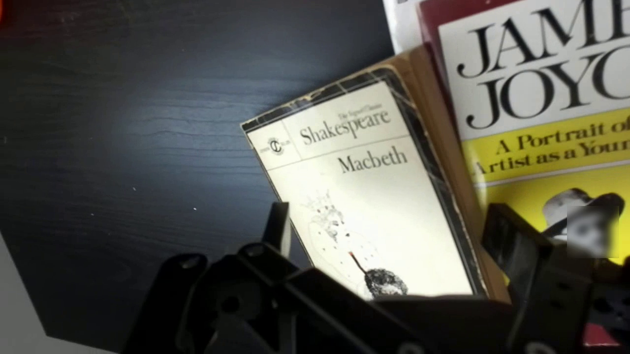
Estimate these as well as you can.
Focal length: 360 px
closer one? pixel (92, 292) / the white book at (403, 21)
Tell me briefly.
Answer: The white book at (403, 21) is nearer the lens.
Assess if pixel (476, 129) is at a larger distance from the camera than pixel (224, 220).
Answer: no
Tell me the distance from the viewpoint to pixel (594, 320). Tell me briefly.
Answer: 11.6 cm, roughly.
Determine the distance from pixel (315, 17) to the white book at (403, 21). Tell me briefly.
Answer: I get 4.4 cm.
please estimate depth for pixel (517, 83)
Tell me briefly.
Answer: It's about 14.8 cm away.
